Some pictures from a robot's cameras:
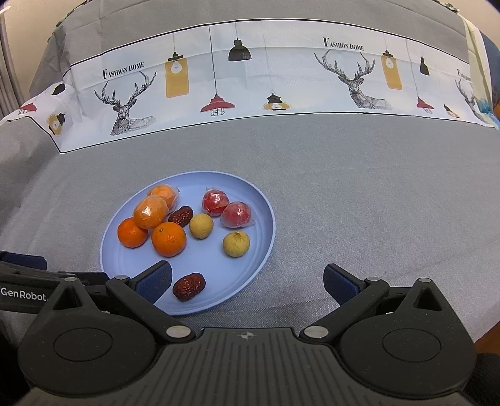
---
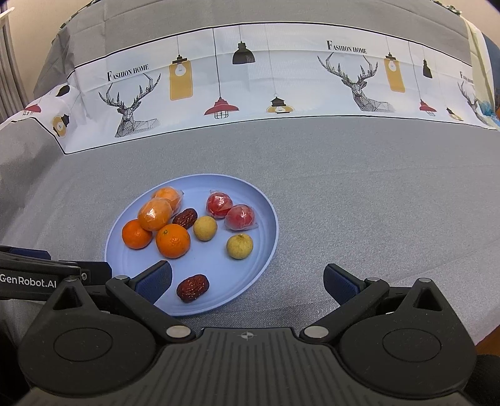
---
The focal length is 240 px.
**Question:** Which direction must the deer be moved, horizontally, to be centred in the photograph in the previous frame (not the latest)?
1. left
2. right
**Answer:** 1.

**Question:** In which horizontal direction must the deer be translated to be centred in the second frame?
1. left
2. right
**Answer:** 2.

